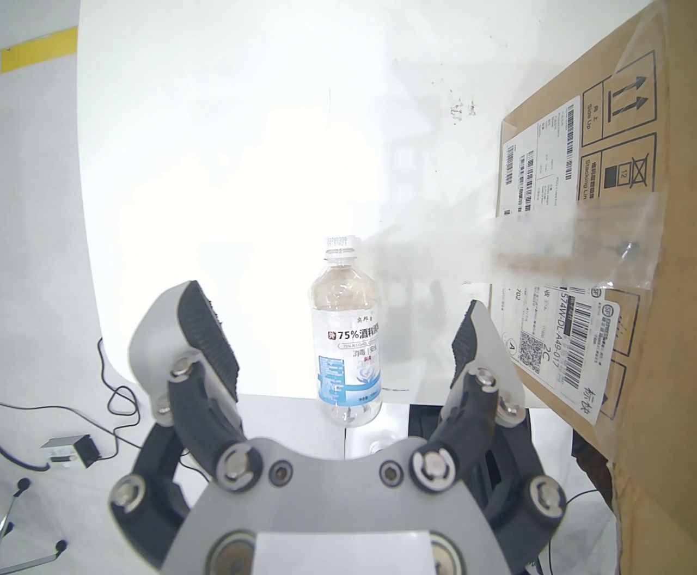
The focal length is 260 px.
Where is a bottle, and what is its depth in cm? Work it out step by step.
Position in the image: (344, 296)
Edge pixels: (313, 333), (378, 330)
Size in pixels = √((378 - 313)² + (333 - 330)²) = 65 px
Real size ≈ 5.6 cm
Depth = focal length · real size / size in pixels = 260 · 5.6 / 65 = 22.4 cm
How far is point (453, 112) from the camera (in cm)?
24.2
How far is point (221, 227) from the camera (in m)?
0.28
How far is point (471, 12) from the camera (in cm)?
22.1
